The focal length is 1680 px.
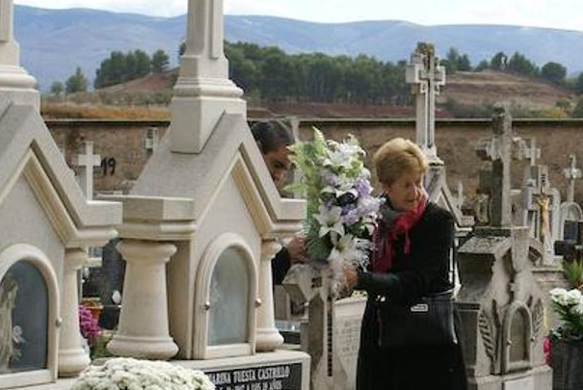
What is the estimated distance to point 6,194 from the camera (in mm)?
6415

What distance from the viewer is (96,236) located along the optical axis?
22.3ft

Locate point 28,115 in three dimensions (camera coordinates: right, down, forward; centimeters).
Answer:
(-100, -30, 651)

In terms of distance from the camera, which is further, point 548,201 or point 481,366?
point 548,201

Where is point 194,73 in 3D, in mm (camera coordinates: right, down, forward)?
(-442, -553, 7742)

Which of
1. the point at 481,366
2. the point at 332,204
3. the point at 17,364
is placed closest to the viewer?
the point at 17,364

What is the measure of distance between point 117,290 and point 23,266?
1066cm

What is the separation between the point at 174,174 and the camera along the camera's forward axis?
25.0 feet

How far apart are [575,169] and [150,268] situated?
2499 centimetres

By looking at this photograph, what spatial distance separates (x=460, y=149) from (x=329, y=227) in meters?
29.4

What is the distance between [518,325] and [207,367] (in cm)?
297

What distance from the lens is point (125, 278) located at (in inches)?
293

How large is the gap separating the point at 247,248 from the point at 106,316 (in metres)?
8.65

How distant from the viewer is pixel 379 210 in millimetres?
7823

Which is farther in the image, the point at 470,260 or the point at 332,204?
the point at 470,260

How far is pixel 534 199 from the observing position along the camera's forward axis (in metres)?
23.8

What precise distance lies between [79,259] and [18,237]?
38cm

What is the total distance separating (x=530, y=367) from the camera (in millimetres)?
9894

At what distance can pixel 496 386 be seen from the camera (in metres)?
9.49

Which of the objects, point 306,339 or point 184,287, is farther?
point 306,339

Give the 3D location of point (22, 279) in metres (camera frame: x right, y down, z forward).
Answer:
(-1.04, 0.33, 6.58)

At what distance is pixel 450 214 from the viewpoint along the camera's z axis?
7761 millimetres

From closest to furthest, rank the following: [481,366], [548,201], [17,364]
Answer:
[17,364] < [481,366] < [548,201]
